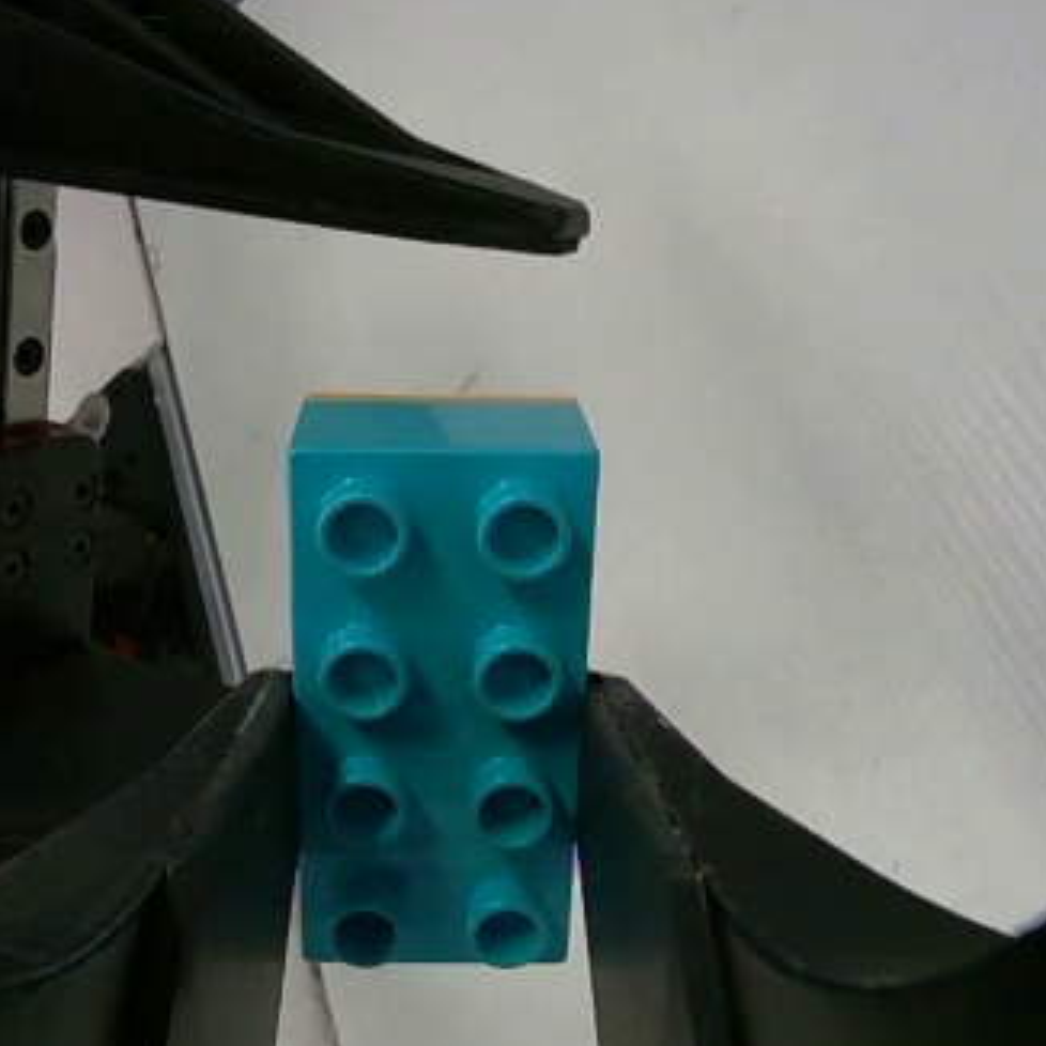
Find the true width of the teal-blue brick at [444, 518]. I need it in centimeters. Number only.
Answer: 3.1
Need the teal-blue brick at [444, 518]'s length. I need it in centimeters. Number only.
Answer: 6.4
